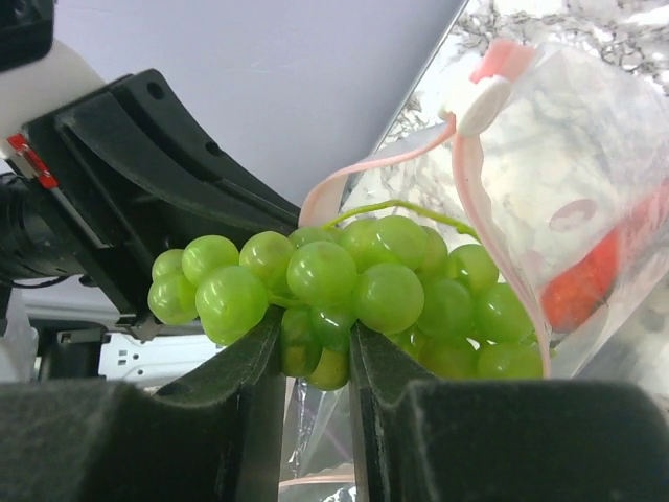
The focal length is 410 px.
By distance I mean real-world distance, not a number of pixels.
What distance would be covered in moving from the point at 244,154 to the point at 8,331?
0.41m

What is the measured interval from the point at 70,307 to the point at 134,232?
1.733ft

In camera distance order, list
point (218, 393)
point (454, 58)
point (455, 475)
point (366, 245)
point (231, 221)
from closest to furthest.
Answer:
1. point (455, 475)
2. point (218, 393)
3. point (366, 245)
4. point (231, 221)
5. point (454, 58)

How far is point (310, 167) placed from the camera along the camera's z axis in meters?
0.70

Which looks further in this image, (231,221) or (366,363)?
(231,221)

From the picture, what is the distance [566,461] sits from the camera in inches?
1.18

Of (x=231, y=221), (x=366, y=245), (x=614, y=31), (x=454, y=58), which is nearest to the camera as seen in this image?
(x=366, y=245)

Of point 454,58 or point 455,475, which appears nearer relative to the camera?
point 455,475

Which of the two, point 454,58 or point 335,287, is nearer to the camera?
point 335,287

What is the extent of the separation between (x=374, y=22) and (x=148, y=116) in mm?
510

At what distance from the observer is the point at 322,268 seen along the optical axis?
4.69 inches

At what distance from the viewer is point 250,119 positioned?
60.7 cm

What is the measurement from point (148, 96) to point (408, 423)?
172 mm

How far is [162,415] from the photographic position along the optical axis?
39 mm

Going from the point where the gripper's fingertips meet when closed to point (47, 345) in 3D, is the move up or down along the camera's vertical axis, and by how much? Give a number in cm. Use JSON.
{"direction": "down", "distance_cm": 7.9}

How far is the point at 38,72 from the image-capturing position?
14.9 cm

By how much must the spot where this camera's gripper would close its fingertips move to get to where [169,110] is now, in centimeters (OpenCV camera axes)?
(-6.3, -7.9, 2.0)

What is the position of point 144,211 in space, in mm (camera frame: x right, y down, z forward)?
(-78, -17, 165)

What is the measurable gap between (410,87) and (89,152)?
1.887 ft

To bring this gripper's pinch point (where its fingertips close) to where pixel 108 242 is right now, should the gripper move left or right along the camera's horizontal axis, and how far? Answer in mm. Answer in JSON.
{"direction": "left", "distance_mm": 82}

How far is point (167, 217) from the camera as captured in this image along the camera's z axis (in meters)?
0.17

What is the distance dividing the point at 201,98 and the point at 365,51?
0.804ft

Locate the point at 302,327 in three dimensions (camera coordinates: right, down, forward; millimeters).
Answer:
(-10, 22, 122)

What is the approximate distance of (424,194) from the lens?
0.55m

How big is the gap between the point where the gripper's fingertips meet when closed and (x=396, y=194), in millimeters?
468

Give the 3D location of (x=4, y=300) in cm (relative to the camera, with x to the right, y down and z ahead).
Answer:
(-18.6, 2.7, 22.7)

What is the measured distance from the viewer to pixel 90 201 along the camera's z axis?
0.15 m
